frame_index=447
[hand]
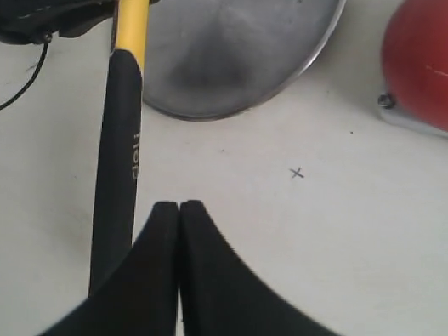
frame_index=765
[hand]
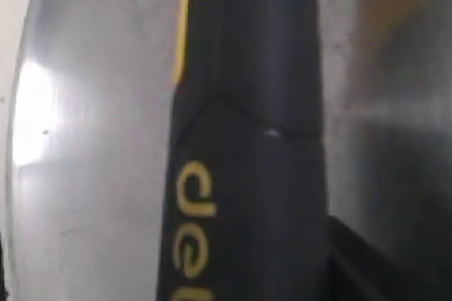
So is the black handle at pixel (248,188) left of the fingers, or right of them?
With the gripper as reference, the black handle at pixel (248,188) sits to the right.
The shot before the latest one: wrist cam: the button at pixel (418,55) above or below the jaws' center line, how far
In the eye-in-hand camera, the up/down gap between the gripper's aim and the button at pixel (418,55) is 3.1 cm up.
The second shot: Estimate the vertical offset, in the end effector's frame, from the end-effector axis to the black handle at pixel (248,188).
In the eye-in-hand camera, the up/down gap between the gripper's aim and the black handle at pixel (248,188) is 2.7 cm up.
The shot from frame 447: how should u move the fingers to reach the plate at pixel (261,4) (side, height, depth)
The gripper-frame move from the fingertips to the plate at pixel (261,4) is 6.6 cm right, 4.2 cm up and 22.4 cm forward.
